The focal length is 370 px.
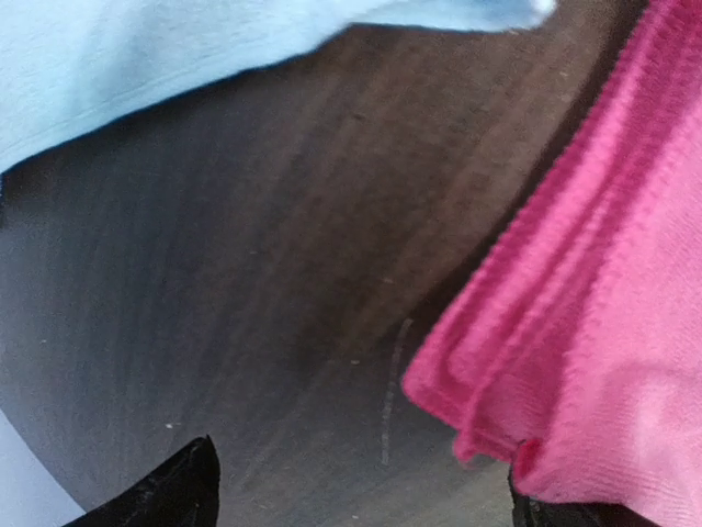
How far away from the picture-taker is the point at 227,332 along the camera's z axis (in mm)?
116

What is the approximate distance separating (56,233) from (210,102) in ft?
0.37

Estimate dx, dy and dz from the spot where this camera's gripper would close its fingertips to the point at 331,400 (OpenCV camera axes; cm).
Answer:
(-1.0, -1.3, 1.9)

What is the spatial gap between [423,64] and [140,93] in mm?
81

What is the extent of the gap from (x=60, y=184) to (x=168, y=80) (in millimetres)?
91

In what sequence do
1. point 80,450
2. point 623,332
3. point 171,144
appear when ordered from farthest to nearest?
point 80,450, point 171,144, point 623,332

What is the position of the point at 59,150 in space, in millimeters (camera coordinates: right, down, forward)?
(-134, -55, 120)

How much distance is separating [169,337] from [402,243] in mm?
95

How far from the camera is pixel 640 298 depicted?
66 mm

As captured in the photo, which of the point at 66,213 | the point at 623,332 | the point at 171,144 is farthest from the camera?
the point at 66,213

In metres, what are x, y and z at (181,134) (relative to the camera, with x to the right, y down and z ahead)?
(-0.056, -0.044, 0.101)

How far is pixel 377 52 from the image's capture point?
0.08m

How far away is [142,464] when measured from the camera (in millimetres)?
167

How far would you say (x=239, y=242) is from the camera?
0.10 metres

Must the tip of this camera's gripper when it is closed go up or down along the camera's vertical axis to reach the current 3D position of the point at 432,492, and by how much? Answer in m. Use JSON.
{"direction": "down", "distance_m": 0.024}

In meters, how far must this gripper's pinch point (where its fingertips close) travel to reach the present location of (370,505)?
0.05

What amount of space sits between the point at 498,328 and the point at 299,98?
0.253ft

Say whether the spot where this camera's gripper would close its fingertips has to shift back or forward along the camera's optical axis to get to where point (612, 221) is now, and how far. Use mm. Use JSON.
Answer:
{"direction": "back", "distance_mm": 26}

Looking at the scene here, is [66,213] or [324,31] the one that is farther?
[66,213]

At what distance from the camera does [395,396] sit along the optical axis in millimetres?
106

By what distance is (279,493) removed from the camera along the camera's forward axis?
0.14 metres

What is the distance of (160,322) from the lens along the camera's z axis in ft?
0.41

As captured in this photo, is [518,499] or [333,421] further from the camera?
[333,421]

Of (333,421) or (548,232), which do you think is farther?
(333,421)

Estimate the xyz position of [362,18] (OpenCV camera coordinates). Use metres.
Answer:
(0.000, -0.061, 0.073)

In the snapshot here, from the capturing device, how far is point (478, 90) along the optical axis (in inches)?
3.02

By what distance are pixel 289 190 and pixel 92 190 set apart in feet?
0.30
